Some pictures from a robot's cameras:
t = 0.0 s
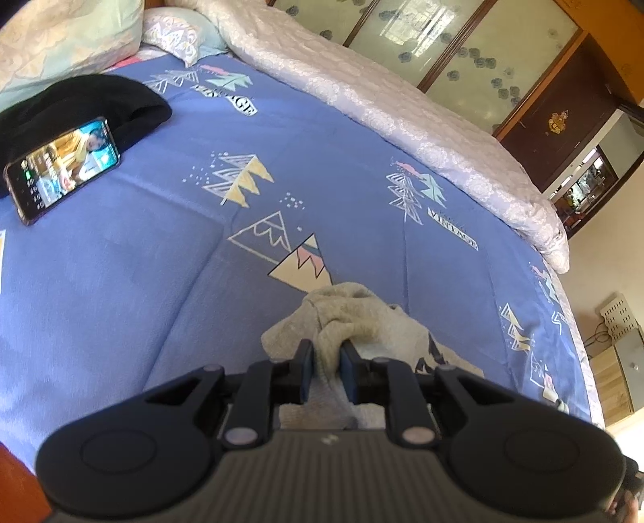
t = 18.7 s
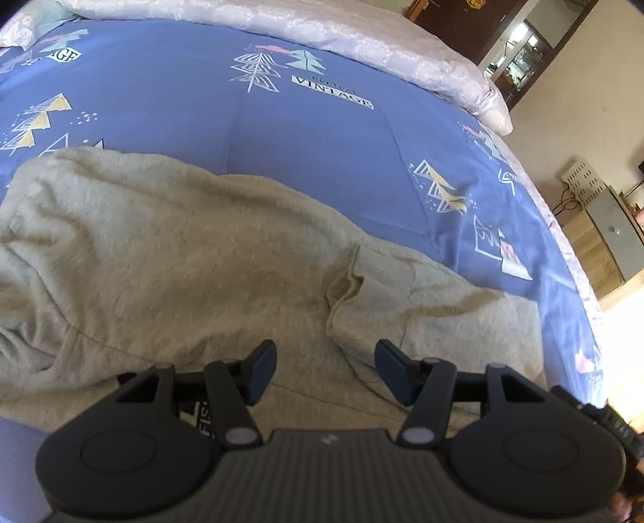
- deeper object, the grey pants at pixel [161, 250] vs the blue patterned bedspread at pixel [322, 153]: The blue patterned bedspread.
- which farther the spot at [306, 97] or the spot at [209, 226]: The spot at [306, 97].
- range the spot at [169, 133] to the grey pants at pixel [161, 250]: 7 in.
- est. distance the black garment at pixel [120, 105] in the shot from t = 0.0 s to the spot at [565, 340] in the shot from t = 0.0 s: 44 in.
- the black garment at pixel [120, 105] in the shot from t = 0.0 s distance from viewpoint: 12 in.
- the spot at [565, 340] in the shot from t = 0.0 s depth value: 25 in.
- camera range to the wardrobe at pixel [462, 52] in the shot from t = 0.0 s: 59 in.
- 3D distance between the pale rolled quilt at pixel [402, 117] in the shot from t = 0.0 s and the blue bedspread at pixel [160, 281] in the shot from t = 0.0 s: 33 in.
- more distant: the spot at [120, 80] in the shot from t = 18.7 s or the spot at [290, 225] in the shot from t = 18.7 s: The spot at [120, 80] in the shot from t = 18.7 s.
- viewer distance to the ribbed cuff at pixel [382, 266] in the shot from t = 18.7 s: 8 in.
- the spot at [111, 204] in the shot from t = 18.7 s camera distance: 6 in.
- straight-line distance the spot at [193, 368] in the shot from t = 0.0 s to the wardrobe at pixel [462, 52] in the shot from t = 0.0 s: 91 in.
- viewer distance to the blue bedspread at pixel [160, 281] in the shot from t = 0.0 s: 10 in.
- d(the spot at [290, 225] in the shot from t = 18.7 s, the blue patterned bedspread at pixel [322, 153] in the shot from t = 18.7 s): 7 in.
